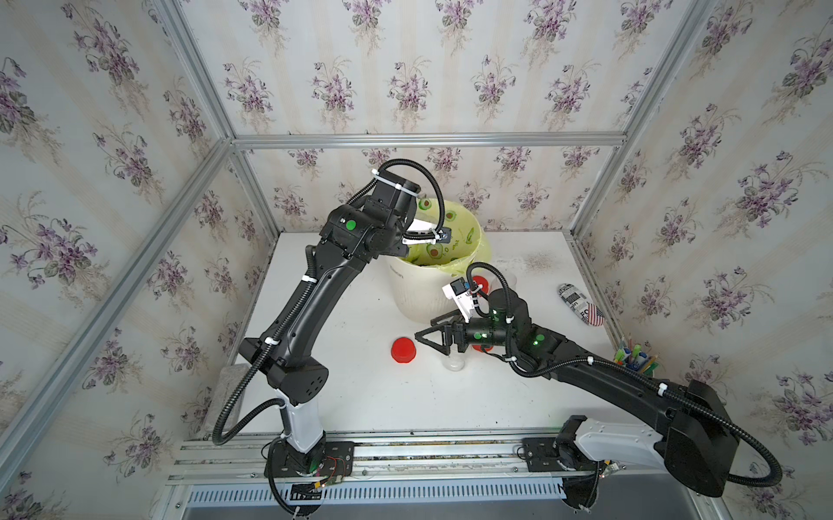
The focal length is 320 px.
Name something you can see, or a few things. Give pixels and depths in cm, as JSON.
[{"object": "aluminium rail frame", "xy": [454, 464], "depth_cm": 74.1}]
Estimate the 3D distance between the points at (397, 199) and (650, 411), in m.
0.48
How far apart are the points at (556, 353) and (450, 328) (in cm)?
19.5
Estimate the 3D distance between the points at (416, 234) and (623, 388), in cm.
41.2
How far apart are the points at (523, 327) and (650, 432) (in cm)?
24.7
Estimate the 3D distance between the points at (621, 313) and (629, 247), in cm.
22.0
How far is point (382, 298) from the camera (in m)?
1.03
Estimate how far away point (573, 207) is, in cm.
121.2
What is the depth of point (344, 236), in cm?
45.1
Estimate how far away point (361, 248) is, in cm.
44.8
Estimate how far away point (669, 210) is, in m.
0.85
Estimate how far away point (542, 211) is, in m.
1.22
